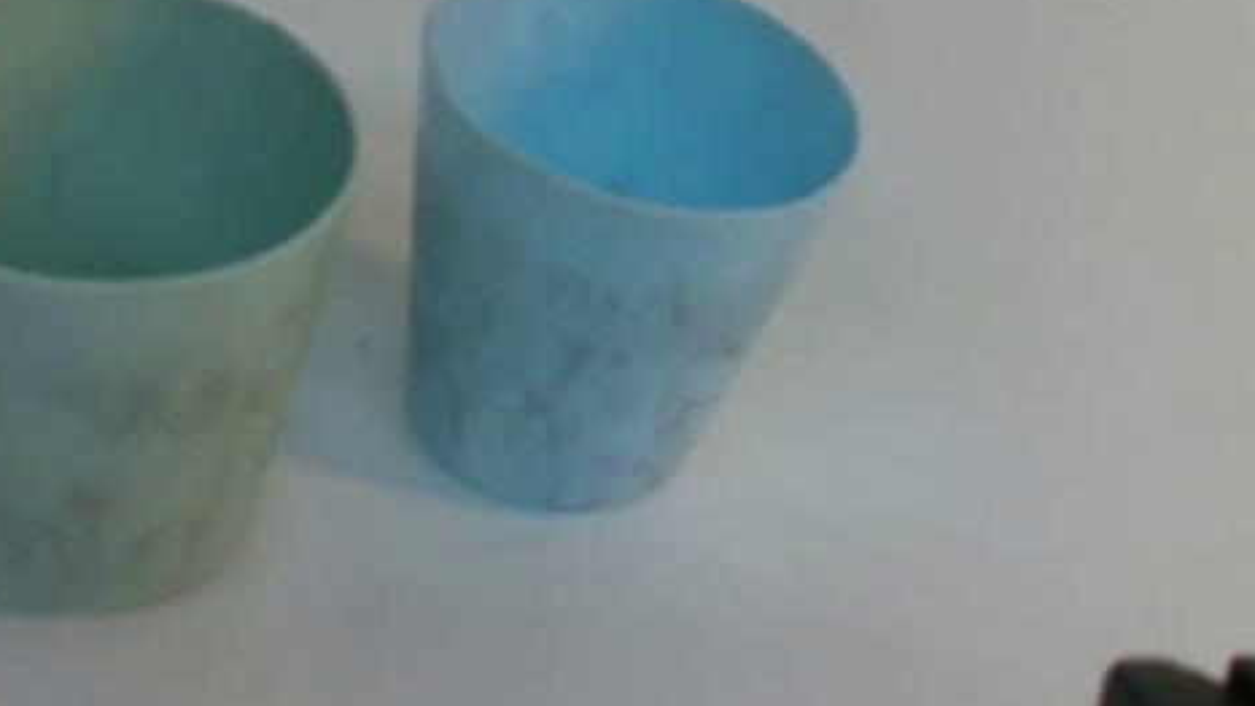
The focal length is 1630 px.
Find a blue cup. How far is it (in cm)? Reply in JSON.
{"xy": [618, 225], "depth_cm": 25.8}
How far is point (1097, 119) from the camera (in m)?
0.491
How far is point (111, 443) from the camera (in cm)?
24.2
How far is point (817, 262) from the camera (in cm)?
40.9
